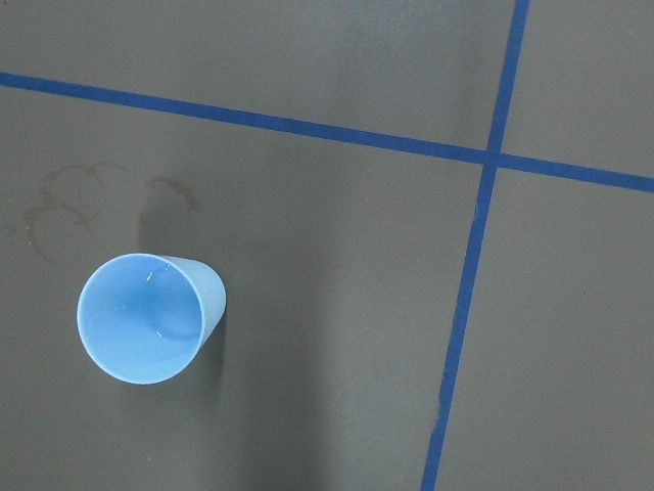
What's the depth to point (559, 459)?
34.6 centimeters
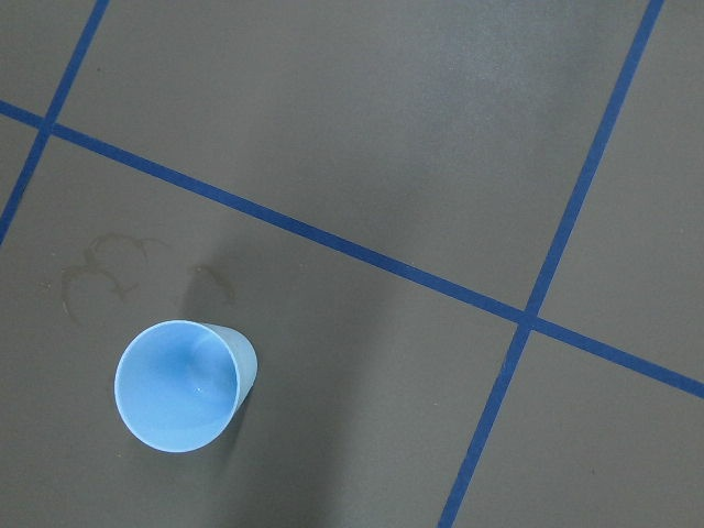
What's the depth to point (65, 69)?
40.0 centimeters
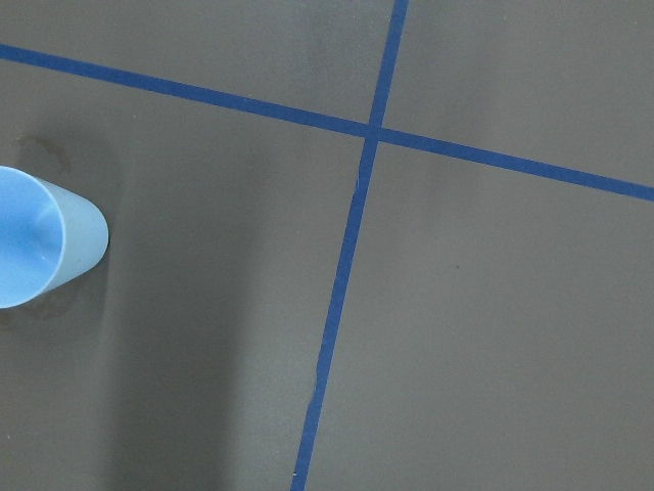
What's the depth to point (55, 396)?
34.0 centimeters
